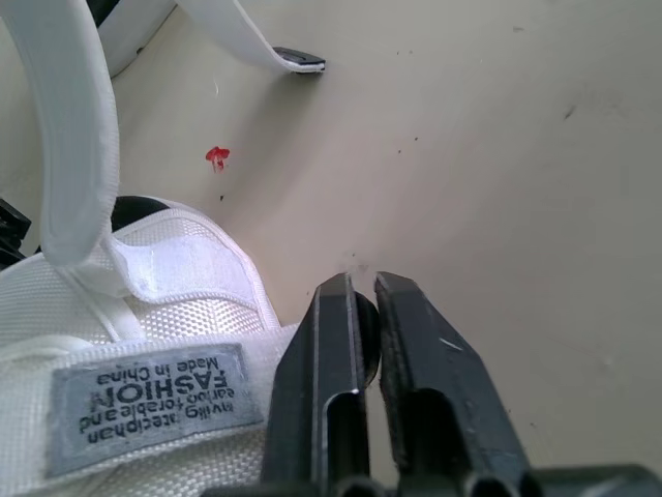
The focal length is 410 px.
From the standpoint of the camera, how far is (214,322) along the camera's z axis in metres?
0.106

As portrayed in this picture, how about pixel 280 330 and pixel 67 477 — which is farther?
pixel 280 330

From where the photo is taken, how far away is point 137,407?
7.7 centimetres

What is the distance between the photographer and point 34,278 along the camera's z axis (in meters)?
0.112

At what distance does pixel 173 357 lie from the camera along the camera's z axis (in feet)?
0.289

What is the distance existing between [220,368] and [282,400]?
3.2 cm

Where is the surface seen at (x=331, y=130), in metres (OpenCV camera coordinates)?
(0.000, -0.046, 0.160)

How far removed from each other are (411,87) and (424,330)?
0.108 meters

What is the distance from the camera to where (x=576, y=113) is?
0.120 m

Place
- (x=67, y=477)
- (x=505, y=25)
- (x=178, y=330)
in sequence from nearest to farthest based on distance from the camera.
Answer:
(x=67, y=477), (x=178, y=330), (x=505, y=25)

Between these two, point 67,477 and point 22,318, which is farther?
point 22,318

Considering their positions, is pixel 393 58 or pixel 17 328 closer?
pixel 17 328

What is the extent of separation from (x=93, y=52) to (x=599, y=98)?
13.1 cm

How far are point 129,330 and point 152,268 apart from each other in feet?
0.066

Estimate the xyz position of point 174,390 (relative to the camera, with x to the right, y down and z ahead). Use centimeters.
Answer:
(-3.2, 2.9, 8.2)

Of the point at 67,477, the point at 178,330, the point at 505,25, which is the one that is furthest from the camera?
the point at 505,25

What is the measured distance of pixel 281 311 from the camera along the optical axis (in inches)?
5.51

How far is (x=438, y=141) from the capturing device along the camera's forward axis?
0.137 m

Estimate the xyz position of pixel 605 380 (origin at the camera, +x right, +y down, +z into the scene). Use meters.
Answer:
(0.065, 0.032, 0.096)

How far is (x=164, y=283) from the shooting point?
0.357ft

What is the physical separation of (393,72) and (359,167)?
42 mm

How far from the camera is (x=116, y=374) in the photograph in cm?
8.2

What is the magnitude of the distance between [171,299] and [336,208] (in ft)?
0.217
